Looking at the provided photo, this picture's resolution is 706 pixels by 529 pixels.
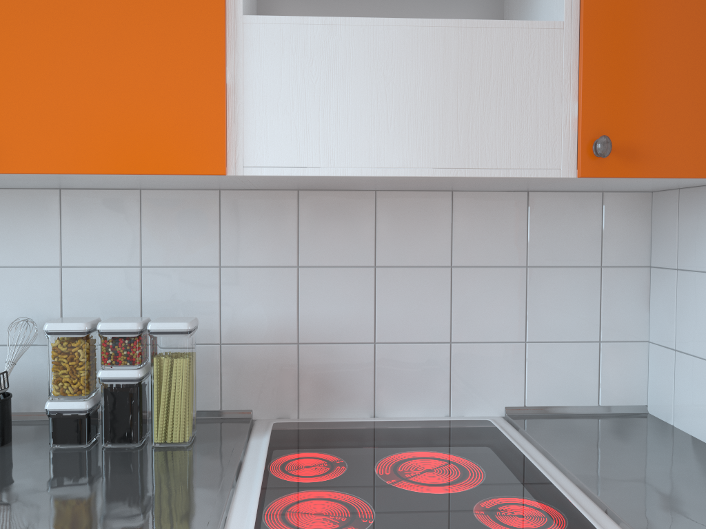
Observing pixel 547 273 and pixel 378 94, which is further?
pixel 547 273

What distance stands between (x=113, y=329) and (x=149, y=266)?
0.81ft

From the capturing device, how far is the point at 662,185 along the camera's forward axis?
4.33 feet

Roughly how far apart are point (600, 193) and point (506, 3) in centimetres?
51

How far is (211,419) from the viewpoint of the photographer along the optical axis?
1458 millimetres

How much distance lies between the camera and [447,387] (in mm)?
1501

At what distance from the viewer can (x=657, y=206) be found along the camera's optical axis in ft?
4.85

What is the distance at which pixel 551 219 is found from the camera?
1.50m

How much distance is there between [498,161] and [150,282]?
33.2 inches

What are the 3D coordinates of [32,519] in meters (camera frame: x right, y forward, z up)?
(-0.47, 0.95, -0.41)

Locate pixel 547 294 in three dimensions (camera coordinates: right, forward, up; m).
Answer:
(0.52, 1.50, -0.09)

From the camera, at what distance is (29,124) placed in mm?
1081

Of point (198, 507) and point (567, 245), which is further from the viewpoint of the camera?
point (567, 245)

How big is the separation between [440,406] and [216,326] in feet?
1.90

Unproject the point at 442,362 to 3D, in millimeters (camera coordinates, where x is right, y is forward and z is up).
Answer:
(266, 1498, -258)

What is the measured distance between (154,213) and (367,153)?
594 mm

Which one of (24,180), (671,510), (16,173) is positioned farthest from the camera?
(24,180)

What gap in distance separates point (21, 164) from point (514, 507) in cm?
103

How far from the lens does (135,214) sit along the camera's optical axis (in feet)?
4.76

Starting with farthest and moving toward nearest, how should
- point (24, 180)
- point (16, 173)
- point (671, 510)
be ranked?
point (24, 180) → point (16, 173) → point (671, 510)

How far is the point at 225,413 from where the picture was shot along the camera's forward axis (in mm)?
1473

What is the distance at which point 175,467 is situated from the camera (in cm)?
116

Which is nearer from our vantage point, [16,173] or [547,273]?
[16,173]
